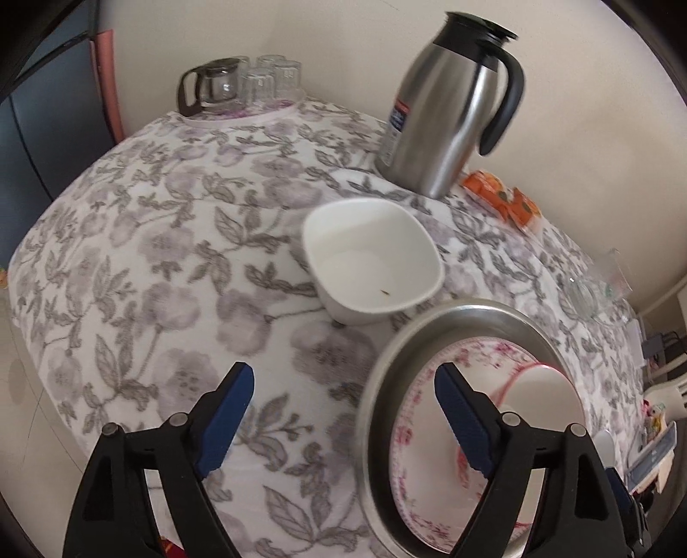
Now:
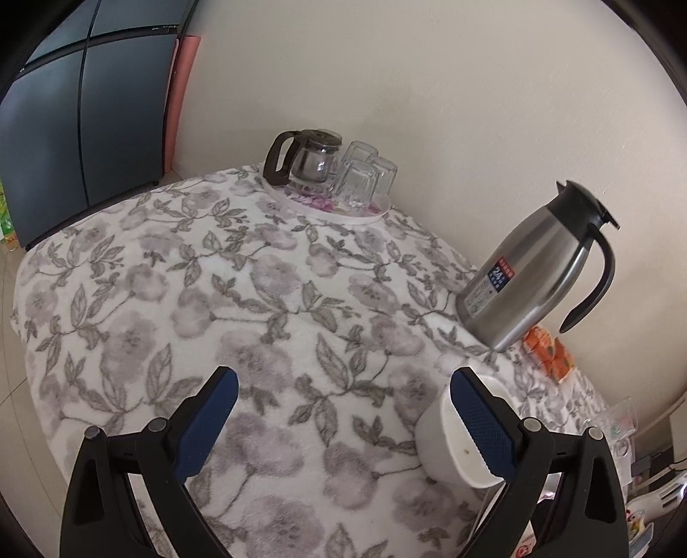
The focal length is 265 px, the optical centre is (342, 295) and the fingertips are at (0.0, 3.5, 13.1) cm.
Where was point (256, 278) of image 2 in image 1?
[169, 185]
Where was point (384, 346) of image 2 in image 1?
[280, 202]
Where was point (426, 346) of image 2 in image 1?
[324, 194]
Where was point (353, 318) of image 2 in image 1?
[246, 186]
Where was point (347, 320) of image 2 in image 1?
[241, 189]
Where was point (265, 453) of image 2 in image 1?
[171, 311]
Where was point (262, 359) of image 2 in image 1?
[170, 238]
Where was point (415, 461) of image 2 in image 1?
[315, 303]
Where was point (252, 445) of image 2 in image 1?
[161, 308]
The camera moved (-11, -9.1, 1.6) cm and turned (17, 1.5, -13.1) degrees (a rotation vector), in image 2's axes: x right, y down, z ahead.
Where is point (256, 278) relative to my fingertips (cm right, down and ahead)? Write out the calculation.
Same point in image 1: (169, 185)
Lens distortion: too large to triangulate
Estimated depth ≈ 29.0 cm
Right of the camera ≈ -9.8 cm
Down from the camera ≈ -2.0 cm
Offset = (right, down, depth) - fingertips = (-9.8, -2.0, 29.0) - (0.0, 3.5, 13.1) = (-9.8, -5.5, 15.9) cm
Would closing now pinch that exact spot? no
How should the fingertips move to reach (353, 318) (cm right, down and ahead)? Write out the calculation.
Same point in image 1: (246, 186)
Lens distortion: too large to triangulate
Estimated depth ≈ 29.3 cm
Right of the camera = (x - centre x) * depth / focal length = (353 - 342) * 29.3 / 265 = 1.2 cm
Down from the camera = (y - centre y) * depth / focal length = (318 - 295) * 29.3 / 265 = 2.5 cm
Offset = (right, down, depth) - fingertips = (1.2, 2.5, 29.3) - (0.0, 3.5, 13.1) = (1.2, -1.0, 16.2) cm
Would closing now pinch that exact spot? no
